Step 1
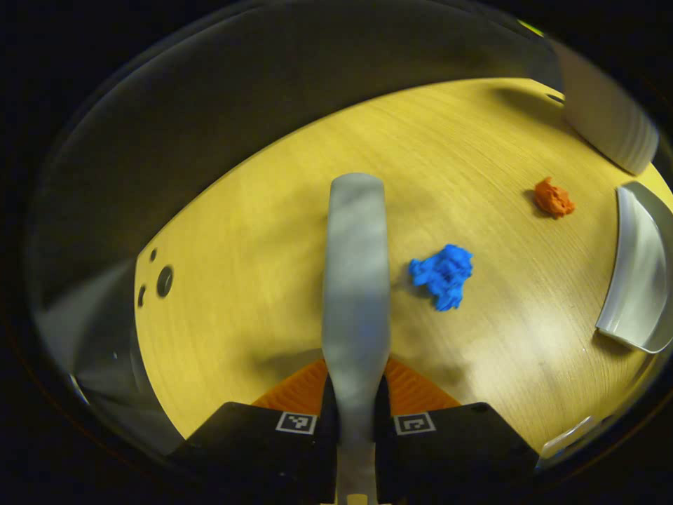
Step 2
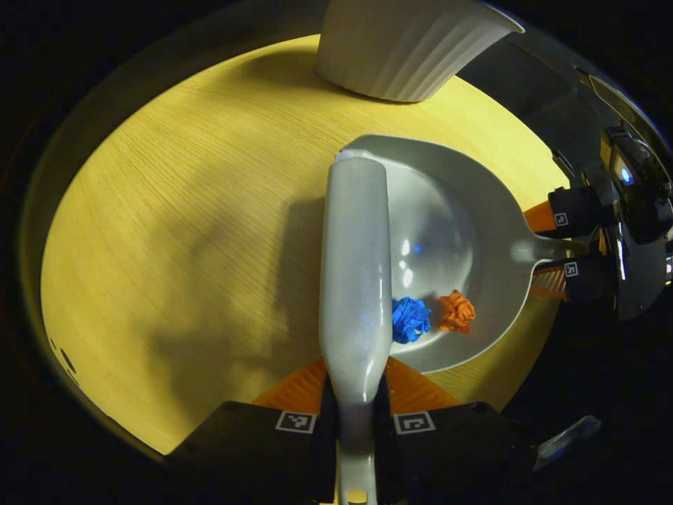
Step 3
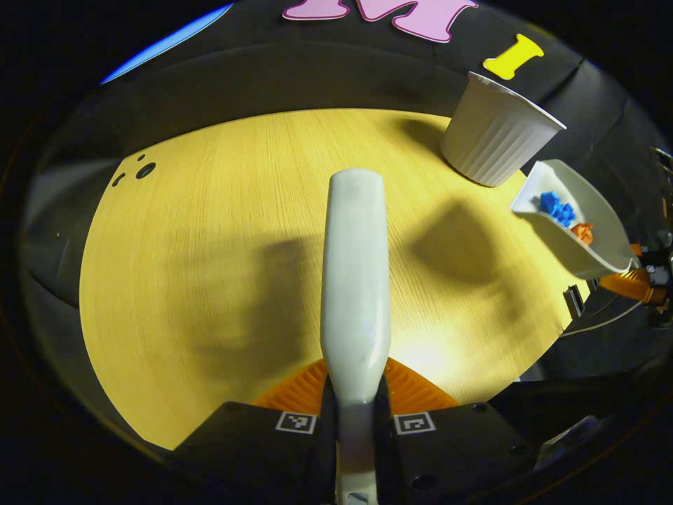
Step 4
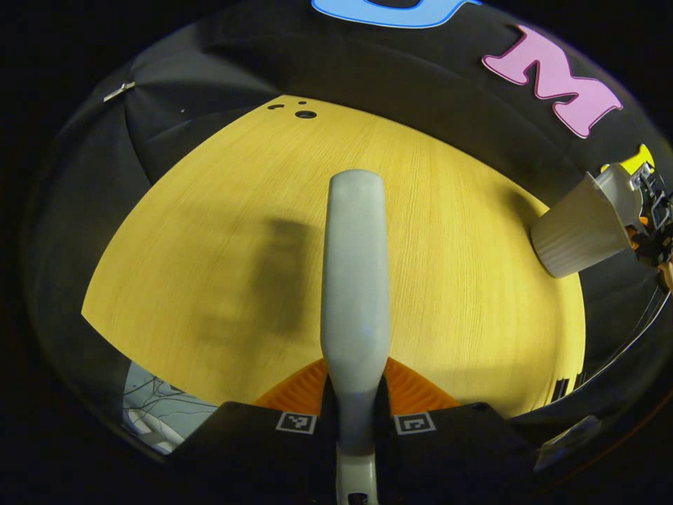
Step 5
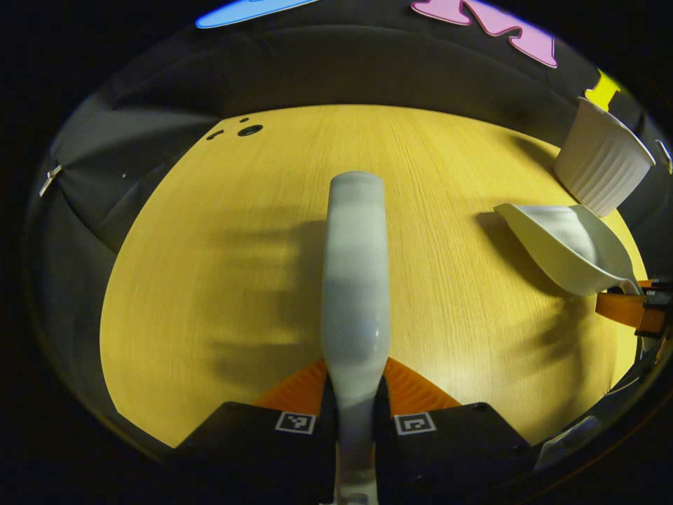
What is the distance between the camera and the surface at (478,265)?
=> Approx. 0.191 meters
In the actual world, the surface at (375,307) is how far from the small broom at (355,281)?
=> Approx. 0.018 meters
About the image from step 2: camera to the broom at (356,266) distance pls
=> Approx. 0.112 meters
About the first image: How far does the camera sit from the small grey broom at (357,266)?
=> Approx. 0.115 meters
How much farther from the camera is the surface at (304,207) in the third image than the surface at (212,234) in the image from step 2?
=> 0.121 meters
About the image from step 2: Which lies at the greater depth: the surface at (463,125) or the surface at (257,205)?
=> The surface at (463,125)
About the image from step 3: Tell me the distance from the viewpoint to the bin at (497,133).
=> Approx. 0.240 meters
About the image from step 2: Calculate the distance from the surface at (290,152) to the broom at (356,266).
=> Approx. 0.154 meters
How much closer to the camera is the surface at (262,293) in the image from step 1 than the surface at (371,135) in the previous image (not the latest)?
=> 0.271 meters
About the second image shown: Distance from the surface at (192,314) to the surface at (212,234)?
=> Approx. 0.078 meters
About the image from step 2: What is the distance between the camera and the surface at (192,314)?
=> Approx. 0.156 meters
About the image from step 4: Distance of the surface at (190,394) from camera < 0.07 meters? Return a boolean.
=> False
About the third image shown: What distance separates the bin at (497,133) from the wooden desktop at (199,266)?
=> Approx. 0.485 meters
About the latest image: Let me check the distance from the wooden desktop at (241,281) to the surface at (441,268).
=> Approx. 0.191 meters
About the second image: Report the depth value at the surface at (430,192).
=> Approx. 0.178 meters
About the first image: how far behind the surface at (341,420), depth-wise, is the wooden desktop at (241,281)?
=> Approx. 0.119 meters
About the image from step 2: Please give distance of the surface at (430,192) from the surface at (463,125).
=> Approx. 0.166 meters
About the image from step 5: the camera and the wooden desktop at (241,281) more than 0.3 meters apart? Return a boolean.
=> False
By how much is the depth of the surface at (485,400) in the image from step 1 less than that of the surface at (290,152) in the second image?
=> 0.098 meters
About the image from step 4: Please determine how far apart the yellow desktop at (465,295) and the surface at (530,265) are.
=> Approx. 0.233 meters
